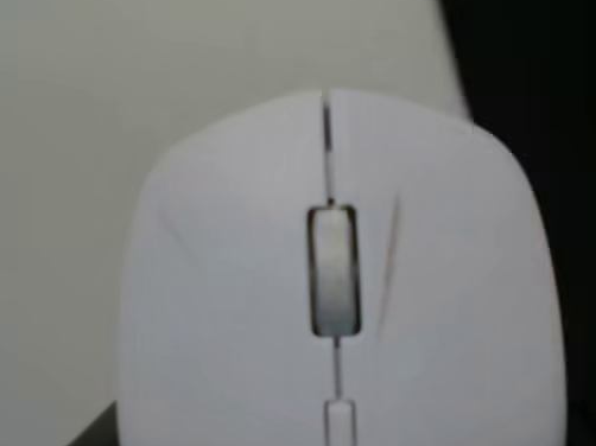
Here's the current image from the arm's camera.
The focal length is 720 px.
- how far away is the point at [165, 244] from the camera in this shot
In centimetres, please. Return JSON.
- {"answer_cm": 9.8}
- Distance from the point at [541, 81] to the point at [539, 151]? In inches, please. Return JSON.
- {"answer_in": 0.7}
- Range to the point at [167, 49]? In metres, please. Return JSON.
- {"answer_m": 0.187}
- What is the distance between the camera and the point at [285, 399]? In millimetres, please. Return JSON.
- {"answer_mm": 93}
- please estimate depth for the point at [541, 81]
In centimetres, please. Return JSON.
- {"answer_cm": 17.8}
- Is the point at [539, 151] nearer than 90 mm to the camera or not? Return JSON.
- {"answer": false}
